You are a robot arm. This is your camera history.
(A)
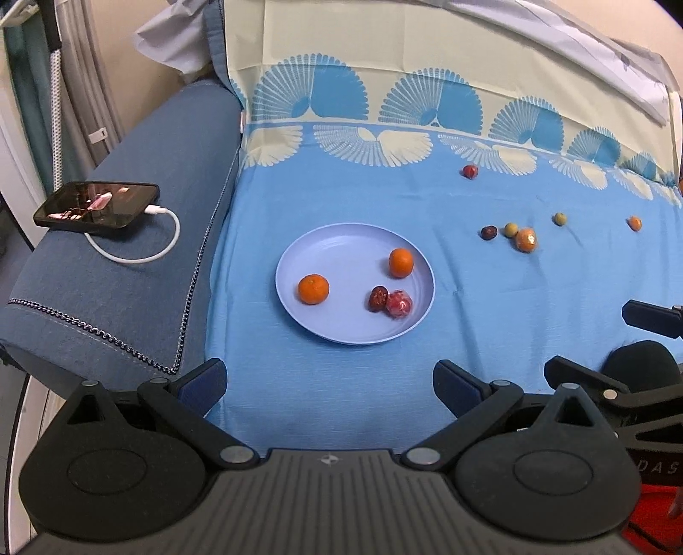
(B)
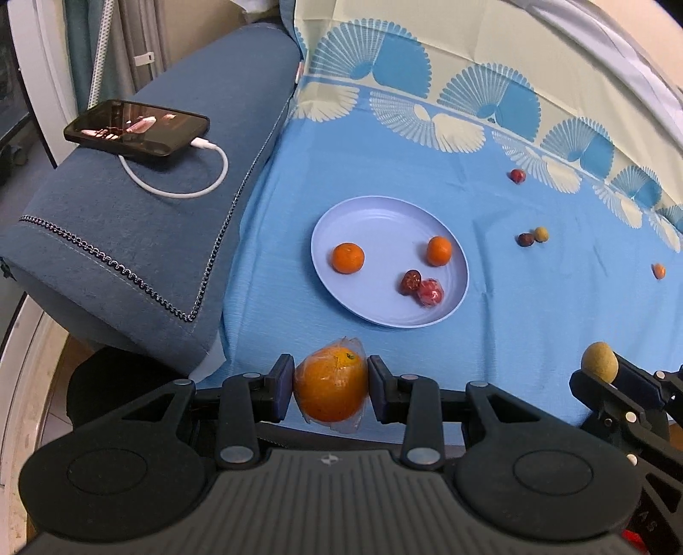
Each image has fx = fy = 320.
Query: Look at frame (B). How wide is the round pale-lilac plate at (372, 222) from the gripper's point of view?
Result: The real width of the round pale-lilac plate at (372, 222) is roughly 19.8 cm.
